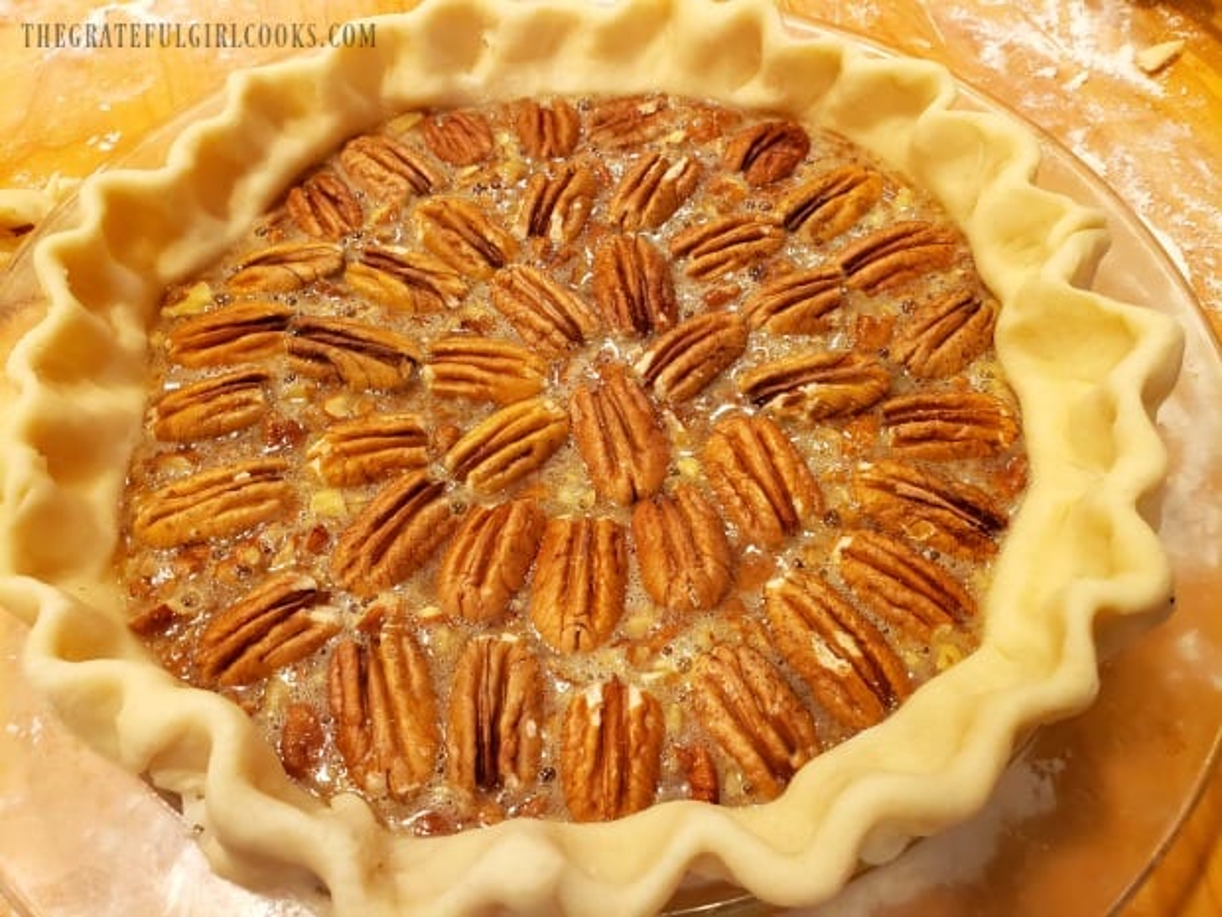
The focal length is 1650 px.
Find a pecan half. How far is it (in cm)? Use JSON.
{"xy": [385, 712], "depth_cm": 31.3}
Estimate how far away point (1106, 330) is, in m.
0.349
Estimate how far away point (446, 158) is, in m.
0.406
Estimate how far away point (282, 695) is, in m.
0.322
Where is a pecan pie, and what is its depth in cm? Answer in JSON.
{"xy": [576, 456], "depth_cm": 35.0}
